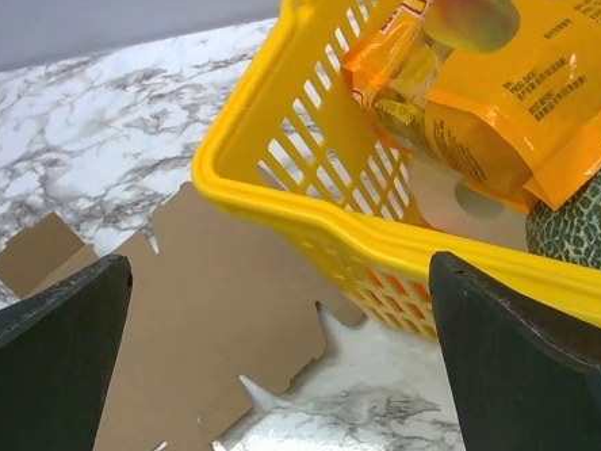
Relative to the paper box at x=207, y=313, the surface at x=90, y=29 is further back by 0.288 m.
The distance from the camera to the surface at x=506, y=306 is 0.101 m.
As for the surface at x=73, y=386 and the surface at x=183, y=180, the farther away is the surface at x=183, y=180.
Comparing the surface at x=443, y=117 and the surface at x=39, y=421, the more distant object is the surface at x=443, y=117.
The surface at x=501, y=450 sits 0.099 m from the camera.
